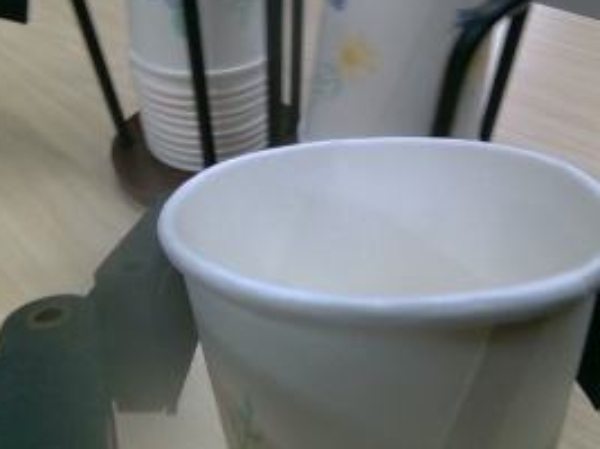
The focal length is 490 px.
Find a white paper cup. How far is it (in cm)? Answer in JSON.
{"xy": [396, 261], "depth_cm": 10.1}
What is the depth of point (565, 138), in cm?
30.2
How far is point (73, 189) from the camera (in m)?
0.252
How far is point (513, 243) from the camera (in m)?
0.089
